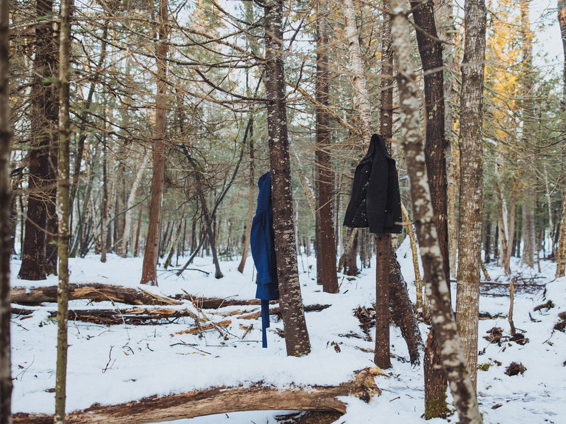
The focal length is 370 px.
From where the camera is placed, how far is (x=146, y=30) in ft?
23.5

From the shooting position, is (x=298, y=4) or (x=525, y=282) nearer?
(x=298, y=4)

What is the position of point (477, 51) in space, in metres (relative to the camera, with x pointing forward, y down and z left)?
(3.05, -1.36, -1.65)

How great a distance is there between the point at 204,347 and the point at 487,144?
9.09 m

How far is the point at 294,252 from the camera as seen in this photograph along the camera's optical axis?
14.0ft

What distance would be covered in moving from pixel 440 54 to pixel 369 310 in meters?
4.63

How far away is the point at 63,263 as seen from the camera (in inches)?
83.4

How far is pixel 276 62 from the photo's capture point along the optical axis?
4.38 metres

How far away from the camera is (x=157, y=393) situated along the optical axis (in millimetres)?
3171

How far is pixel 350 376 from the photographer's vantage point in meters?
3.53

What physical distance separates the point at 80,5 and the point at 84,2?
131mm

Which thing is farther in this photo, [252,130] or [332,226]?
[252,130]

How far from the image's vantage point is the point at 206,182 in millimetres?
10626

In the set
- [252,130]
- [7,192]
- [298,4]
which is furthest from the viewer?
[252,130]

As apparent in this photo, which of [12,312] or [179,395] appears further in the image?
[12,312]

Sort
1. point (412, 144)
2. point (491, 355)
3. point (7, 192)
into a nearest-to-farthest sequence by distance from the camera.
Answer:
1. point (7, 192)
2. point (412, 144)
3. point (491, 355)

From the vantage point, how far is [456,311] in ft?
10.4

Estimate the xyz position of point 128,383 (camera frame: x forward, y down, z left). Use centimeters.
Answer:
(325, 148, 133)

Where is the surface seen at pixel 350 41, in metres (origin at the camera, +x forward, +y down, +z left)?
(5.90, -2.74, -1.09)

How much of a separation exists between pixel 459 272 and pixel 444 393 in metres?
1.11

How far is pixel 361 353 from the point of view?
4.73 meters

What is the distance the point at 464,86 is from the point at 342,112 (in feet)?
19.7

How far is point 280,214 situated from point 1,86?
305 centimetres
